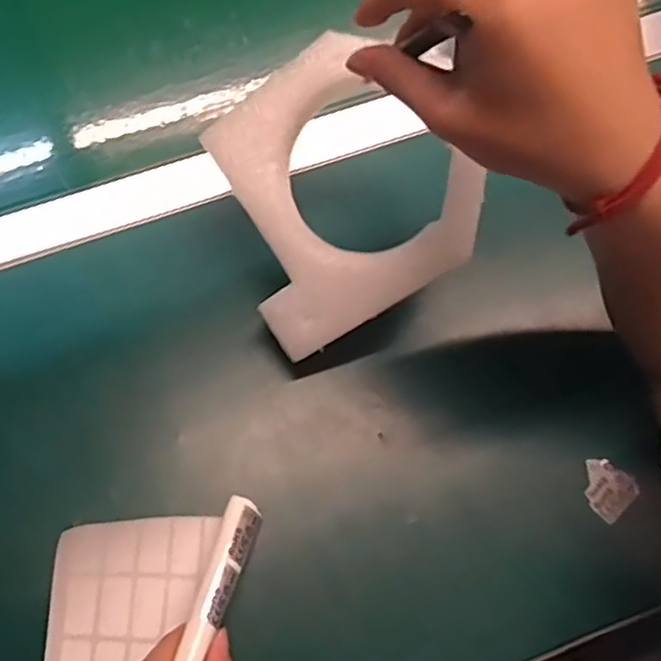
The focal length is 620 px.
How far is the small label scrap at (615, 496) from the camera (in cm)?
38.3
